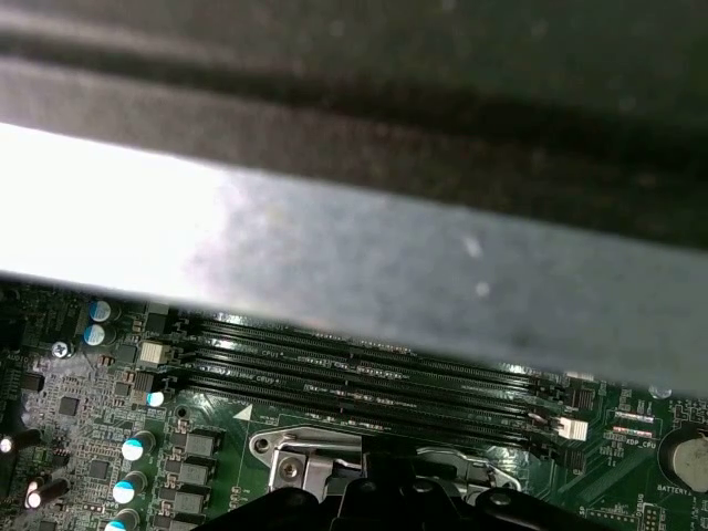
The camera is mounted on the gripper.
**Question:** Tell me the distance from the camera to point x=443, y=449.
**Answer:** 163 millimetres

**Question:** How far into the scene is point x=454, y=476, counting from the camera?
**Answer:** 161 millimetres

**Question:** Distance from point x=58, y=482 to point x=454, y=476?
**Answer:** 146 millimetres

**Question:** Guess how far point x=58, y=482 is from the lens.
**Answer:** 160 millimetres

**Question:** How far is point x=107, y=363 from me, looking through this camera?
**Answer:** 167 millimetres

**Question:** Checking: how far is point x=325, y=436 from my camera right now?
**Answer:** 163 millimetres

